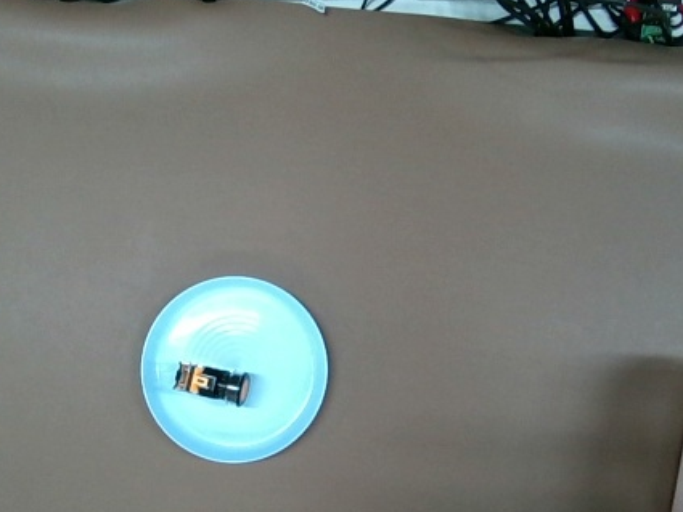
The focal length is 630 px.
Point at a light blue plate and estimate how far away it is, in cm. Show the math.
Location: (230, 323)
Edge pixels: (168, 436), (300, 304)
Size in pixels = sqrt((300 - 168)^2 + (436 - 304)^2) = 187 px
Actual size: about 18.6 cm
Distance = focal length * actual size / size in pixels = 630 * 18.6 / 187 = 62.7 cm
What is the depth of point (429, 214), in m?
0.640
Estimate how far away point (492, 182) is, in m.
0.640
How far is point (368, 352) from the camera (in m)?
0.635
